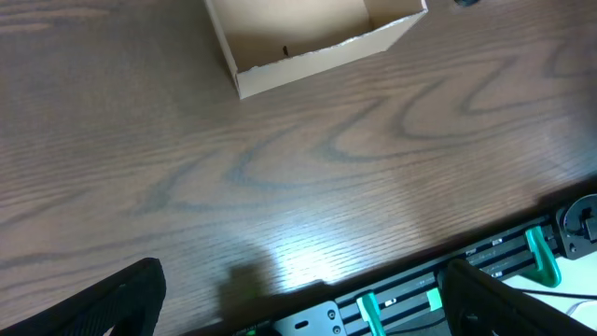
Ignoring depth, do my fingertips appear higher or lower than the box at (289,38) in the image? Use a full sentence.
In the image, the fingertips appear lower than the box at (289,38).

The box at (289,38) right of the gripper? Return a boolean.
false

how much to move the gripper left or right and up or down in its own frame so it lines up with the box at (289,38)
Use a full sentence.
The in-plane displacement from the gripper axis to the box at (289,38) amounts to 1.3 cm to the left and 5.3 cm up.

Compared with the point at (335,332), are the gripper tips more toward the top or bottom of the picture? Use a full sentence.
The gripper tips are closer to the top edge than the point at (335,332).

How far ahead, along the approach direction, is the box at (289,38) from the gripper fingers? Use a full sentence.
Depth-wise, along the approach, the box at (289,38) lies in front of the fingers by 32.3 cm.

